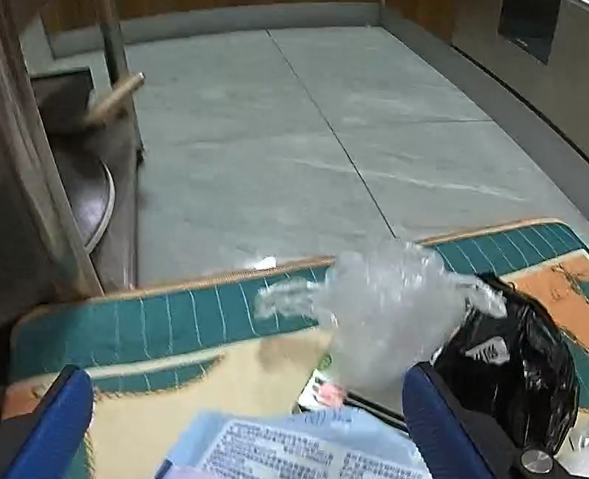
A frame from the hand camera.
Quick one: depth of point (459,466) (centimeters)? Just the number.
7.7
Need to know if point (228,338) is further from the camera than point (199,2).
No
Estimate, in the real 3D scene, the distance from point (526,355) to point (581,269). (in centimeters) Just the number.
19.6
